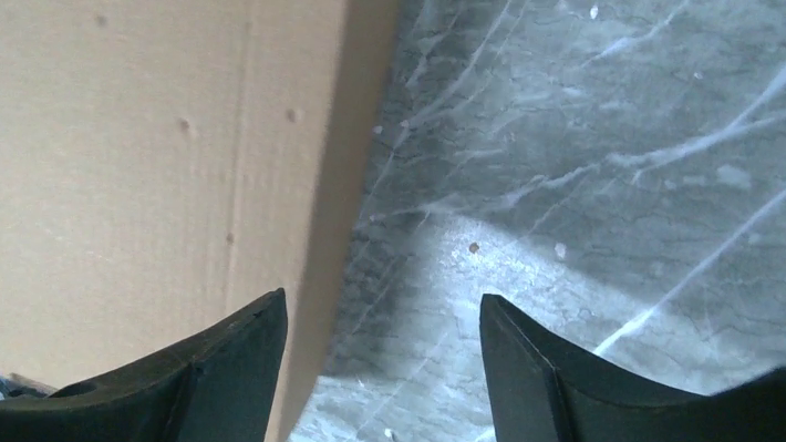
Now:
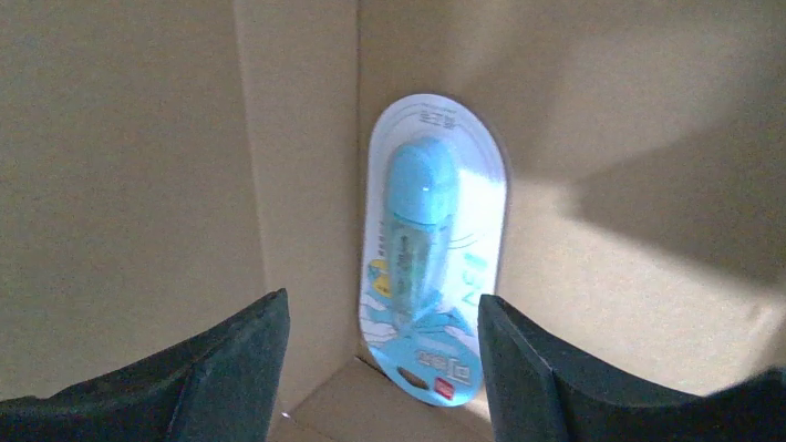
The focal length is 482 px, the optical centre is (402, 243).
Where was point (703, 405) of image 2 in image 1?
on the gripper
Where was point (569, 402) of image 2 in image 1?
on the gripper
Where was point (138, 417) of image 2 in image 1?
on the gripper
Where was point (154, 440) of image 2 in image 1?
on the gripper
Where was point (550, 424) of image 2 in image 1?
on the gripper
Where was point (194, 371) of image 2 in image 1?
on the gripper
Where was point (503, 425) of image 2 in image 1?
on the gripper
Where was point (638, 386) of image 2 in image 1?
on the gripper
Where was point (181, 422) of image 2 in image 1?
on the gripper
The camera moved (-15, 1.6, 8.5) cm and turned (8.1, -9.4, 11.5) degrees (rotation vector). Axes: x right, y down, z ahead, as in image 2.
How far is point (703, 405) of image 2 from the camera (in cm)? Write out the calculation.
Match in image 1: it moves with the camera, so can't triangulate
Depth ≈ 4.1 cm
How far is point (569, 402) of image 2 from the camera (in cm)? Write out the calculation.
Match in image 1: it moves with the camera, so can't triangulate
Depth ≈ 6.9 cm
